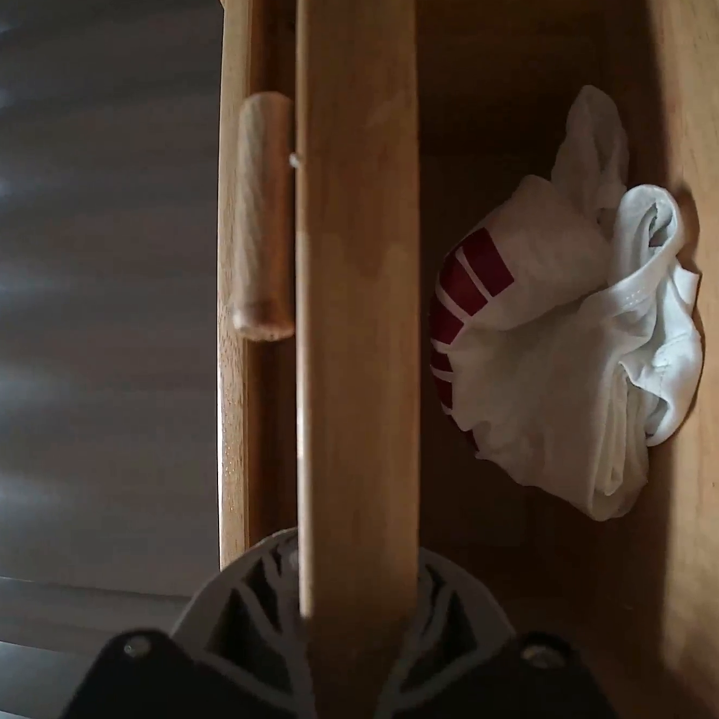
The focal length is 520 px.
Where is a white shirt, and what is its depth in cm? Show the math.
Location: (571, 351)
Edges: (491, 462), (654, 186)
Span in pixels = √((654 − 491)² + (462 − 186)²) = 321 px
Actual span ≈ 16.3 cm
Depth = focal length × actual span / span in pixels = 520 × 16.3 / 321 = 26.4 cm
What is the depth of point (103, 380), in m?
1.097
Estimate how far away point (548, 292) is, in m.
0.275
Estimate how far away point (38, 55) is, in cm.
107.0
